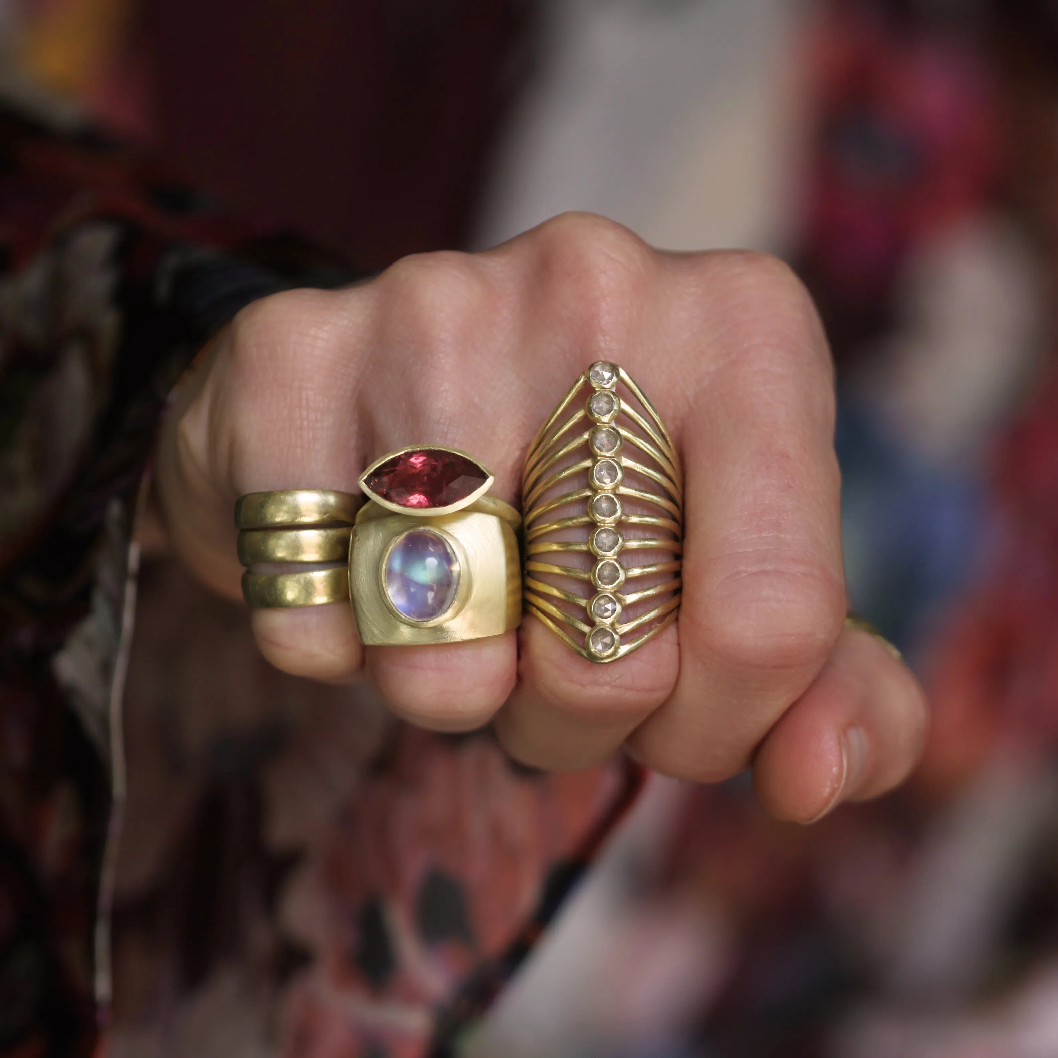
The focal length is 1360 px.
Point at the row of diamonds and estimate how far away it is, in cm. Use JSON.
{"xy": [605, 511], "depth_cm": 17.6}
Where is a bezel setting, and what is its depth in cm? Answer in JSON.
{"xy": [426, 509], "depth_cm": 17.1}
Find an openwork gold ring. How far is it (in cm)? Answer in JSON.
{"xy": [603, 518], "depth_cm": 17.6}
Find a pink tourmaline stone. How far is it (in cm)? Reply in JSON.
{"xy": [426, 478], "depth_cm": 17.3}
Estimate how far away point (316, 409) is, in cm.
18.4
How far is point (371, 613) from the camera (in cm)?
17.6
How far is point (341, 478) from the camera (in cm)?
18.5
